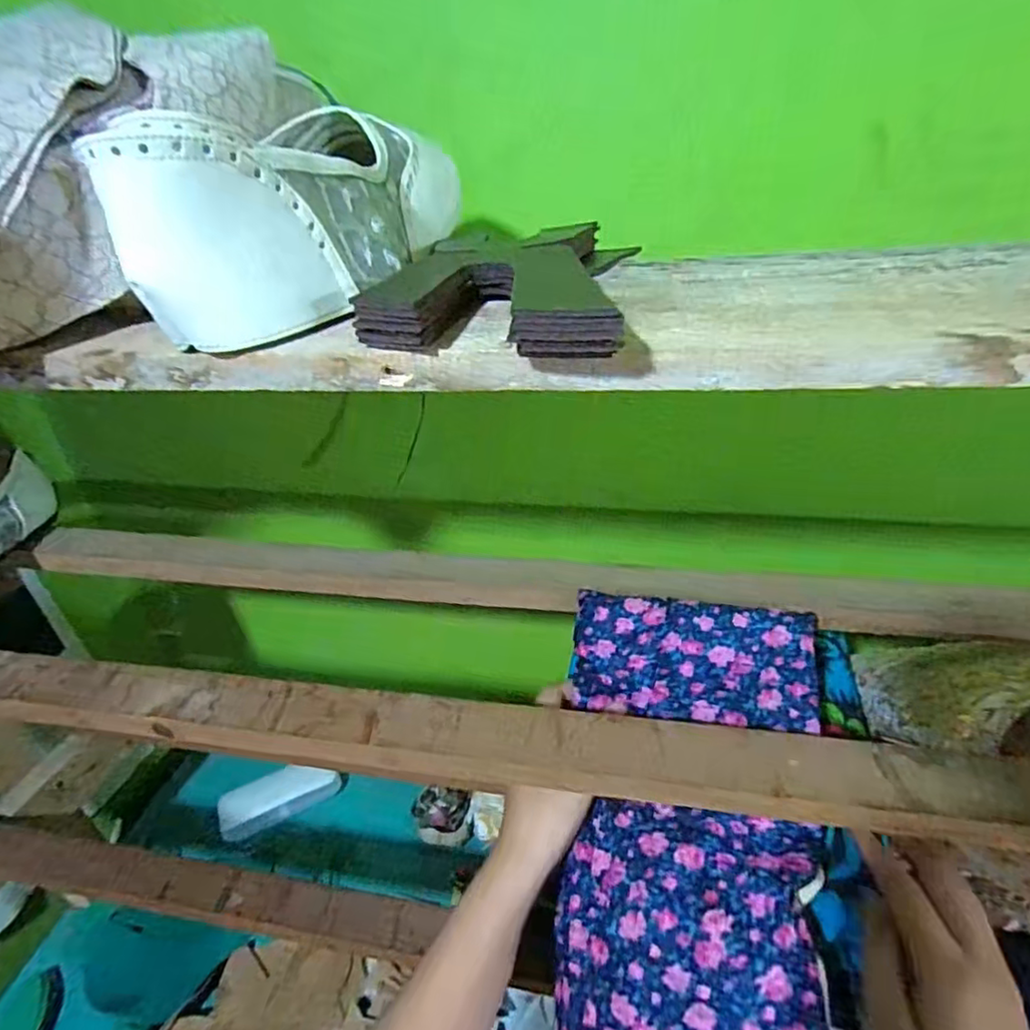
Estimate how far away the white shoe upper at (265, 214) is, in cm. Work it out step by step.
Edges: (94, 195), (460, 195)
True size: about 17.1 cm
Size in the image = 460 - 94 = 366 px
Focal length: about 620 px
Distance = focal length * true size / size in the image = 620 * 17.1 / 366 = 29.0 cm
